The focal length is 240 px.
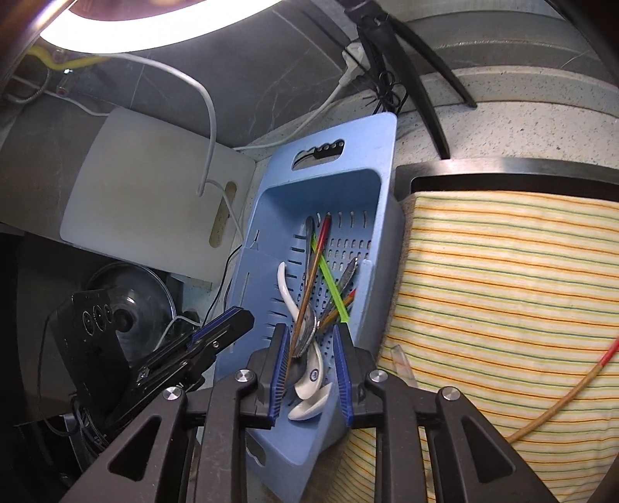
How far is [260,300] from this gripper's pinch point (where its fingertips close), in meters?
0.182

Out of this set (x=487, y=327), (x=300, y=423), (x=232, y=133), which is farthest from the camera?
(x=232, y=133)

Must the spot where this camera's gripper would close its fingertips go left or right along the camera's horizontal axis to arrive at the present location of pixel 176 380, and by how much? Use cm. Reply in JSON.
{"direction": "left", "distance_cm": 8.2}

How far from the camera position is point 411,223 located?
194mm

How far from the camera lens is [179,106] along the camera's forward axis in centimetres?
31.5

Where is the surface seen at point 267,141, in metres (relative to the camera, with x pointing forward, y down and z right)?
(0.405, -0.244, -0.081)

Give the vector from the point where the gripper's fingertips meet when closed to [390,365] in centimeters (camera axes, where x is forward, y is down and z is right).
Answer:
(5.0, 4.4, 6.5)

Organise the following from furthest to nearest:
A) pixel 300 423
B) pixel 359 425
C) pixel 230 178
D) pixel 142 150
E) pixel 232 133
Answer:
pixel 230 178, pixel 232 133, pixel 142 150, pixel 300 423, pixel 359 425

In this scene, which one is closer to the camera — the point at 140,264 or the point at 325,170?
the point at 325,170

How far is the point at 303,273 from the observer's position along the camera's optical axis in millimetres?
306

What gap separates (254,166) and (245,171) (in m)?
0.028

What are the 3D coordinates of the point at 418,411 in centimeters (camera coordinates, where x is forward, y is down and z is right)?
(6.4, 4.8, 3.6)

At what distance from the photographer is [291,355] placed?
24.6 cm

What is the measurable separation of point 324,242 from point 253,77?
0.266 meters

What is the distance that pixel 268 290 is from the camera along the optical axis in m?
0.306

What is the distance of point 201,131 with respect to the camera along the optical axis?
0.394 metres

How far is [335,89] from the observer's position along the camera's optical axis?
252mm

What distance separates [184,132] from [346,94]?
32.4 cm

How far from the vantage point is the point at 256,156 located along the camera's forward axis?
469 millimetres

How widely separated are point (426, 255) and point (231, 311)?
0.550ft

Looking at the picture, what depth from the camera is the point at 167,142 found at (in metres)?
0.356

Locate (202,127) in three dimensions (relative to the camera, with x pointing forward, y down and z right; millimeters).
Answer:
(382, -282, -217)

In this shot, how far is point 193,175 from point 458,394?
0.495 m

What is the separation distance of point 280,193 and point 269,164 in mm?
52

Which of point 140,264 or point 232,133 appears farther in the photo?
point 232,133

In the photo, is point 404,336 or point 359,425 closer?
point 359,425

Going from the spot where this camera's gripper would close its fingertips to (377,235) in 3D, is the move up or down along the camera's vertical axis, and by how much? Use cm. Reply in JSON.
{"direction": "up", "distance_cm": 5.9}
